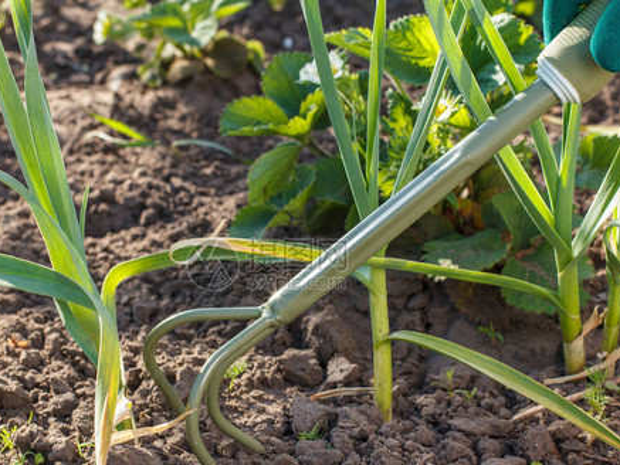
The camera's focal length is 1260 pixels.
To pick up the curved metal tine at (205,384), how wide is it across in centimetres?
0.8 cm
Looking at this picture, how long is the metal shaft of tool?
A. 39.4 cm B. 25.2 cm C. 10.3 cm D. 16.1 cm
B
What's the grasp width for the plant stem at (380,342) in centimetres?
1.0 cm
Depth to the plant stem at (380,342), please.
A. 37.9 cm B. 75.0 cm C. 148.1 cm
B
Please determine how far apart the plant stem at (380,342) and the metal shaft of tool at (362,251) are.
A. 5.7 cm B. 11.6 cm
B
